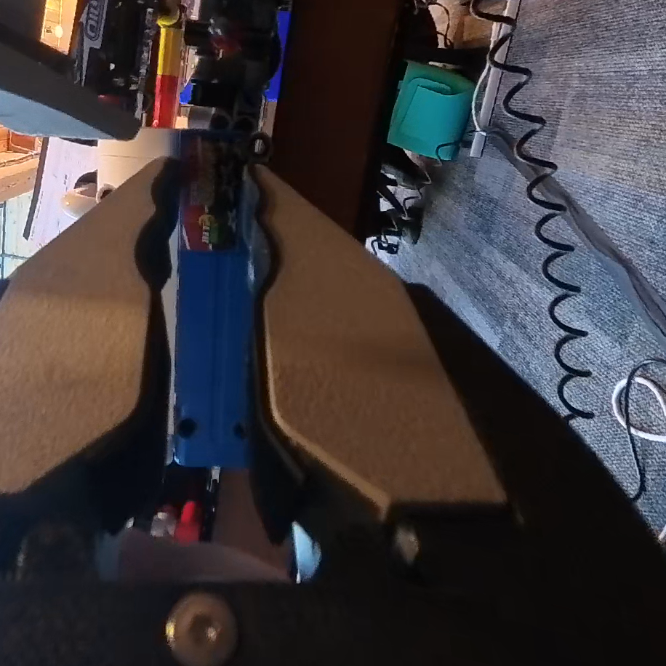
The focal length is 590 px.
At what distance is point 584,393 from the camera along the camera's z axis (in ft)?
4.35

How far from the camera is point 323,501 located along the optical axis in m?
0.07

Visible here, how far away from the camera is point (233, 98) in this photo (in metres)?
0.15

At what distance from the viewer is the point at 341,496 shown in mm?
72

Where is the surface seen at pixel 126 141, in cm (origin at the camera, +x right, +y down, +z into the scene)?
(-5.3, -4.9, 13.7)

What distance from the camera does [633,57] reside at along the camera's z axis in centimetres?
123.7

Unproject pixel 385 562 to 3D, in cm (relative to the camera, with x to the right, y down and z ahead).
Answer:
(0.4, 2.2, 6.6)

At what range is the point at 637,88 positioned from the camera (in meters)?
1.22

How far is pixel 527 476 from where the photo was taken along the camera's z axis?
0.251 feet

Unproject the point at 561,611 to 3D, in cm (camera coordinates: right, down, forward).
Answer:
(2.0, 2.5, 6.6)

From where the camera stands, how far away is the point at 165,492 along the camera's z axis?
0.22 m

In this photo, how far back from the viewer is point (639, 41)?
1215 millimetres
